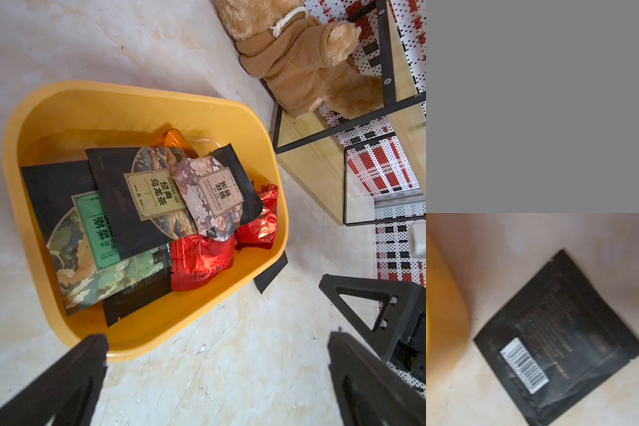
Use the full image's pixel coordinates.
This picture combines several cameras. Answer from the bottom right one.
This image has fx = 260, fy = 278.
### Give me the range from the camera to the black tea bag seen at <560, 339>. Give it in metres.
0.175 m.

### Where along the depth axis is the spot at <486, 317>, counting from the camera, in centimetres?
19.2 cm.

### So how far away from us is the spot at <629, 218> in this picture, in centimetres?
16.7 cm.

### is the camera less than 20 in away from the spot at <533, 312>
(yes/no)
Yes.

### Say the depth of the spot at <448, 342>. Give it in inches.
6.3 in.

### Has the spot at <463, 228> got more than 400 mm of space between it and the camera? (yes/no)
No.

